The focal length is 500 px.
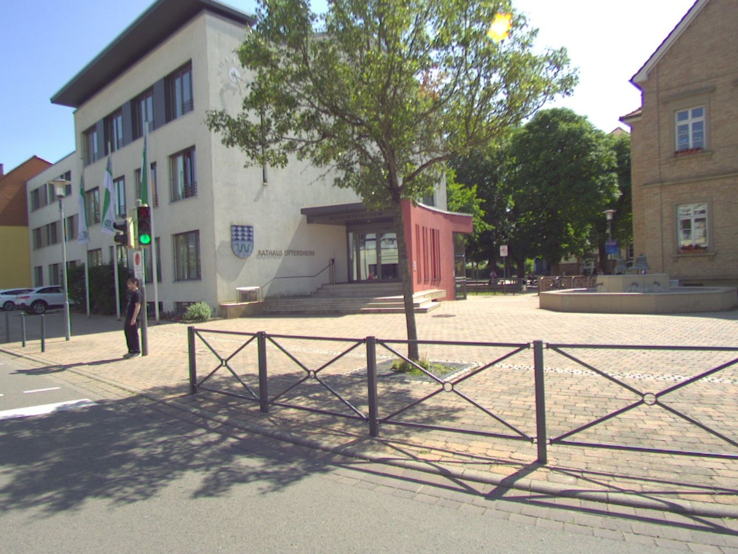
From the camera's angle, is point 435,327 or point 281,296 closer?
point 435,327

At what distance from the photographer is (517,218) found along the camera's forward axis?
48178 millimetres

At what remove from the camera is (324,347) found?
35.6 feet

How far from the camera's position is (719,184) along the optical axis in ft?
73.8

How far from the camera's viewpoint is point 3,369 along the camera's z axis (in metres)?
9.35

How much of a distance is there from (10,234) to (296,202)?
3536 cm

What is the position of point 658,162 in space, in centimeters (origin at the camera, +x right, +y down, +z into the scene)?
(1295, -502, 2394)

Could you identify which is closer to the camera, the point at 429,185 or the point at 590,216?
the point at 429,185

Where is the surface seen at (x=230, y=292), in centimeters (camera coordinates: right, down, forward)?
(-533, 58, 1890)

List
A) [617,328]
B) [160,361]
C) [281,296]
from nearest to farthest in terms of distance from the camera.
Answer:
[160,361] < [617,328] < [281,296]

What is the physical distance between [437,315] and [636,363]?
883 centimetres

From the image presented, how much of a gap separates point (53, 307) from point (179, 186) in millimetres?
13168

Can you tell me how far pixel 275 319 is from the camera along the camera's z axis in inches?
711

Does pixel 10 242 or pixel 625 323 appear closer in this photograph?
pixel 625 323

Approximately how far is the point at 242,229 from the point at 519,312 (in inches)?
414

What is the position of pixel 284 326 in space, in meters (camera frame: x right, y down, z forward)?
(-2.62, 1.50, 15.35)

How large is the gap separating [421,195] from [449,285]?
18.5 m

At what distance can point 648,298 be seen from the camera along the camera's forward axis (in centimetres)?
1600

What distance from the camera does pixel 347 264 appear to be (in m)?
23.9

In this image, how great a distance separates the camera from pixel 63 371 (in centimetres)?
892

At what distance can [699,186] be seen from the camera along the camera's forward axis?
75.4ft

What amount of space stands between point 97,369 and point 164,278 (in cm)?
1284

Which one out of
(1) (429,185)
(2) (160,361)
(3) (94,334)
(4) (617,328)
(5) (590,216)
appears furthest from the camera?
(5) (590,216)
